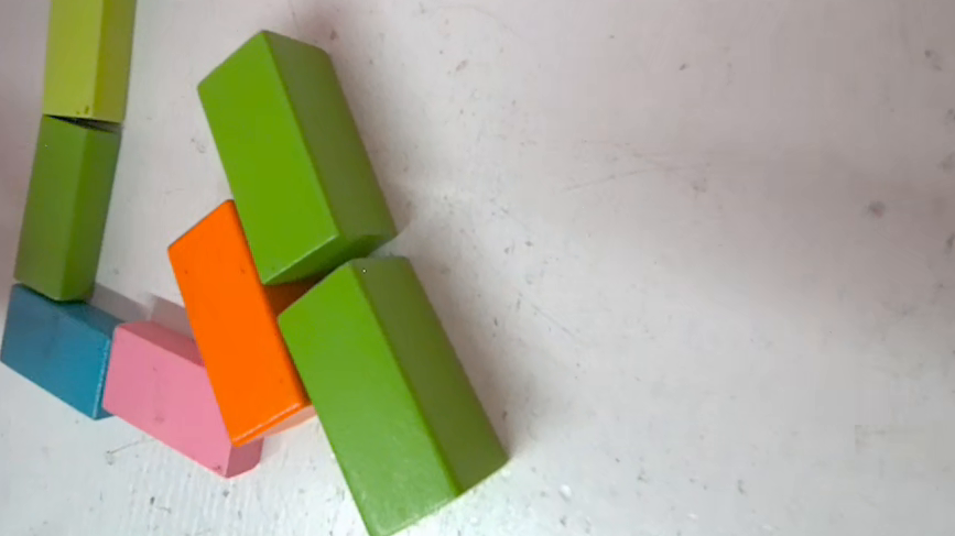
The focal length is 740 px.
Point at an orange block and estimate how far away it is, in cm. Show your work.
Position in the image: (236, 307)
Edge pixels: (217, 208), (291, 425)
Size in the image = sqrt((291 - 217)**2 + (425 - 208)**2) = 229 px
Physical size ~ 6.1 cm
Depth = focal length * physical size / size in the image = 740 * 6.1 / 229 = 19.7 cm
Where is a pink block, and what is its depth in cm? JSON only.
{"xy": [162, 394], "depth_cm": 24.3}
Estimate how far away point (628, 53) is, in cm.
18.6
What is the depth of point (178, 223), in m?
0.262
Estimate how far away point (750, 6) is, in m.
0.172
